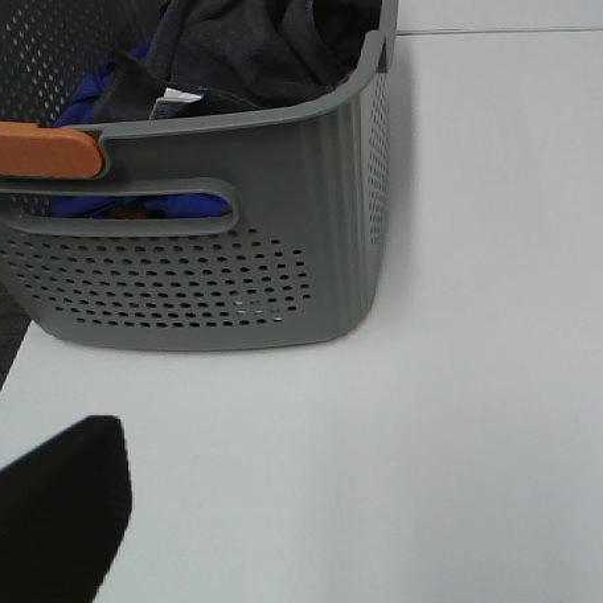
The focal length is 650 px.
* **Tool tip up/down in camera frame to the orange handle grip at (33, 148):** up
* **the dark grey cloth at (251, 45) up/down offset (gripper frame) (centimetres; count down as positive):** -7
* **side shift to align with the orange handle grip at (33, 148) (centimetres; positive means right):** -15
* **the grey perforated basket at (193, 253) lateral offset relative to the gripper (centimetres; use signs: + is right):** -10
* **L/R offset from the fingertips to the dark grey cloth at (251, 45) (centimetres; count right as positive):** -10
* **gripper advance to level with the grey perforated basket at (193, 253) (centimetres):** 24
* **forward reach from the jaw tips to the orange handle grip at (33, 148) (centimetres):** 19
